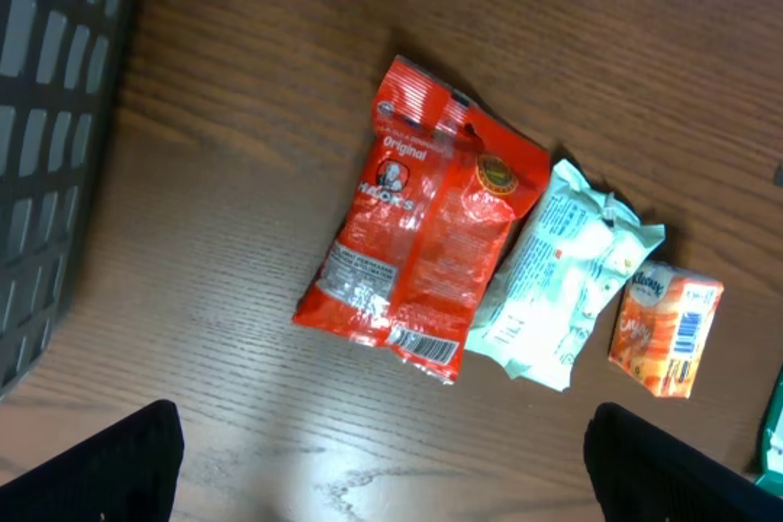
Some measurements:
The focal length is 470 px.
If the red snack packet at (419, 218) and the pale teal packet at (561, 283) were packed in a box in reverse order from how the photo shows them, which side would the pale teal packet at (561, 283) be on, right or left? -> left
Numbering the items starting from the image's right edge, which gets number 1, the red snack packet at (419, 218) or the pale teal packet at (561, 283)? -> the pale teal packet
